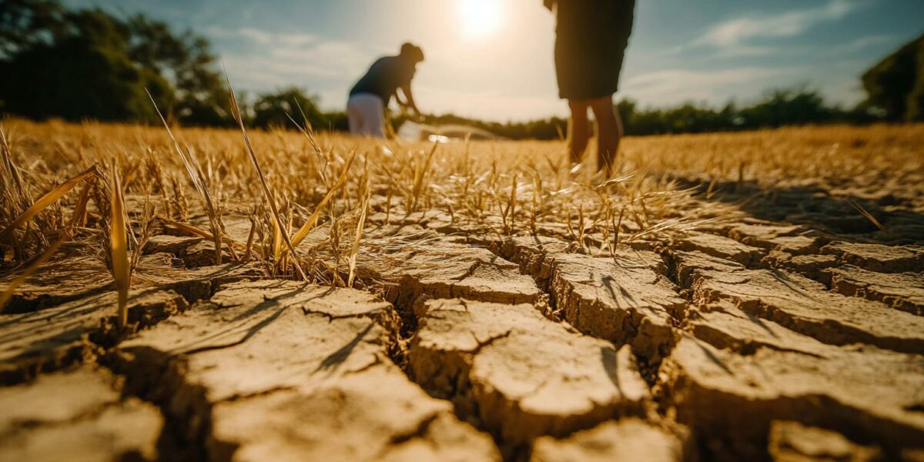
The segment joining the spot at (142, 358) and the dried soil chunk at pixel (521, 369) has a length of 31.4 centimetres.
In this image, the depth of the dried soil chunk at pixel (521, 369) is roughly 37.2 centimetres.
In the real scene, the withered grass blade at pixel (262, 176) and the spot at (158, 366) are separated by 18.7 centimetres, point to point.
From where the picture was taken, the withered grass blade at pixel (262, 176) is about 43.6 centimetres away.
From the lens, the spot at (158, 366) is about 36.3 centimetres away.
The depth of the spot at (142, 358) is 36.6 centimetres.
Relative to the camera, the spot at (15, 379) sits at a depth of 34.4 centimetres.
